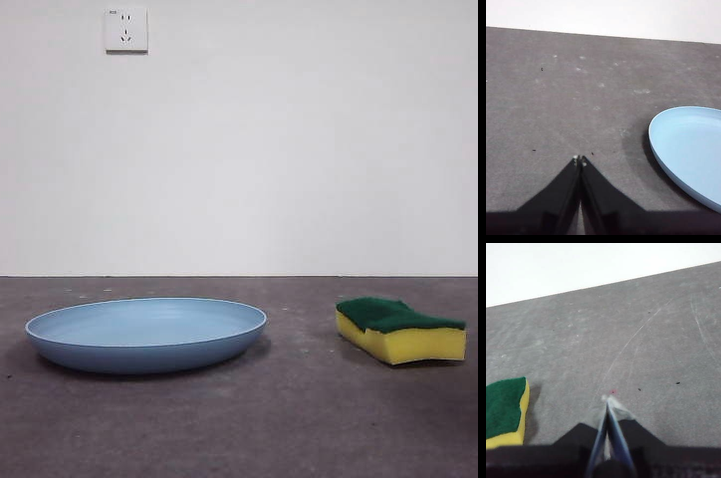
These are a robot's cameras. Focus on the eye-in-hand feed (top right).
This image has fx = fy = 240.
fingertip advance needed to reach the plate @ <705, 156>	0.17 m
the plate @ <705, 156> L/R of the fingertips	right
